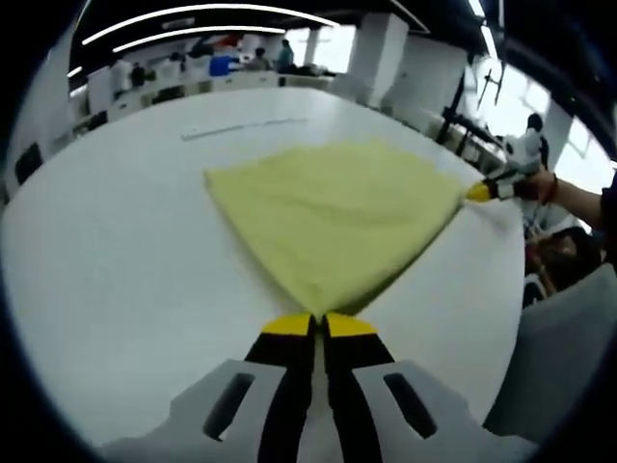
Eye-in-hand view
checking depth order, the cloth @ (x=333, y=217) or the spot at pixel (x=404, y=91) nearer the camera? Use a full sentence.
Of the cloth @ (x=333, y=217) and the spot at pixel (x=404, y=91), the shallower in depth is the cloth @ (x=333, y=217).
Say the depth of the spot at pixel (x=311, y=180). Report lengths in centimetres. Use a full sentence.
The range from the camera to the spot at pixel (x=311, y=180) is 24.2 cm.
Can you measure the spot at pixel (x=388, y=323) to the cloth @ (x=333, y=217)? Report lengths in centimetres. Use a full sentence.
In the real scene, the spot at pixel (x=388, y=323) and the cloth @ (x=333, y=217) are separated by 11.1 cm, point to point.
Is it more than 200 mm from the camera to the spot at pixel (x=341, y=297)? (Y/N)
N.
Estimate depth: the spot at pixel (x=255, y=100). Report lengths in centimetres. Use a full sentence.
The range from the camera to the spot at pixel (x=255, y=100) is 57.7 cm.
